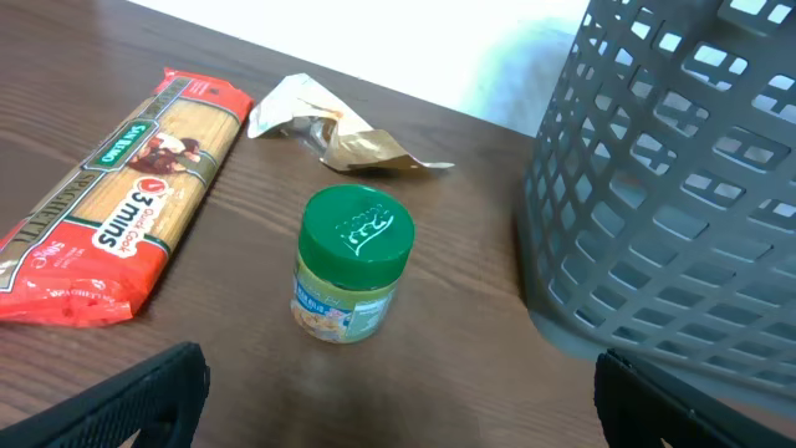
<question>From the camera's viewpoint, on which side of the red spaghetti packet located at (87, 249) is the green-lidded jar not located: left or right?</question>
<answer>left</answer>
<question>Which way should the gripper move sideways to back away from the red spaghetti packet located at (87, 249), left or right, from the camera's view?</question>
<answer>right</answer>
